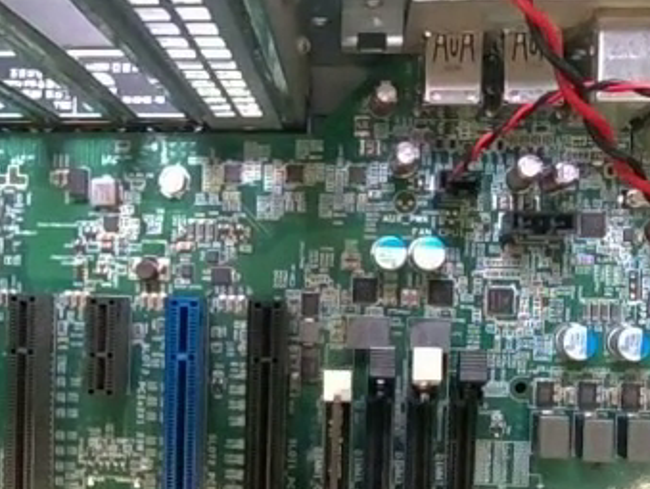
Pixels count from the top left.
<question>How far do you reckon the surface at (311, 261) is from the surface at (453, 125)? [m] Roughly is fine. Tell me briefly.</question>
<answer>Estimated: 0.05 m.</answer>
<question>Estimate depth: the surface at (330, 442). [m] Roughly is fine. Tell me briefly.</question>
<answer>About 0.18 m.</answer>
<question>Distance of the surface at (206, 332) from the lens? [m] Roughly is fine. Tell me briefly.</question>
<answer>I'd estimate 0.19 m.</answer>
